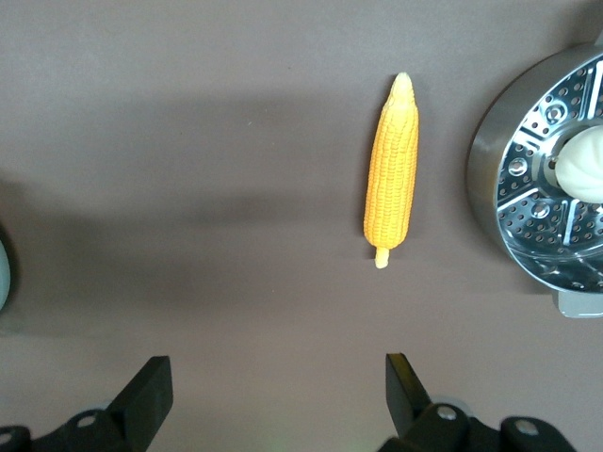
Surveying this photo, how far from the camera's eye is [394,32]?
0.36m

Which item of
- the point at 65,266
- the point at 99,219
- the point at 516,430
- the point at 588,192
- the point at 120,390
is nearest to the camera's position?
the point at 516,430

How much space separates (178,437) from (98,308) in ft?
0.86

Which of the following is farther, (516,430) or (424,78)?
(424,78)

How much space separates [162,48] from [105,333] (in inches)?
15.83

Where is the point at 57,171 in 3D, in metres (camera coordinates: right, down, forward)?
(-0.299, -0.068, 0.440)

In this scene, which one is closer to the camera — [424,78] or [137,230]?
[424,78]

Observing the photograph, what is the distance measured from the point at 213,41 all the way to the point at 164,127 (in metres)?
0.11

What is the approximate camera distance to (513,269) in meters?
0.44

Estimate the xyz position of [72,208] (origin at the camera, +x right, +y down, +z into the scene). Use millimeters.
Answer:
(-293, -24, 457)

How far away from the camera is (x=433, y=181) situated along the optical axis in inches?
16.20

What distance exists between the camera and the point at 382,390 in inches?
20.85

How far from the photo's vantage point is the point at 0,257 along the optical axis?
0.47m

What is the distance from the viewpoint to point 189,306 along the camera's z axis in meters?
0.50

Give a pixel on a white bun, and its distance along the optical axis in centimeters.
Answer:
(586, 161), 35.4 centimeters

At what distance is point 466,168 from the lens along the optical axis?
403mm

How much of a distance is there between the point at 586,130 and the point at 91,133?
53.3cm

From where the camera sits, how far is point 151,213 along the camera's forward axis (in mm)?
451
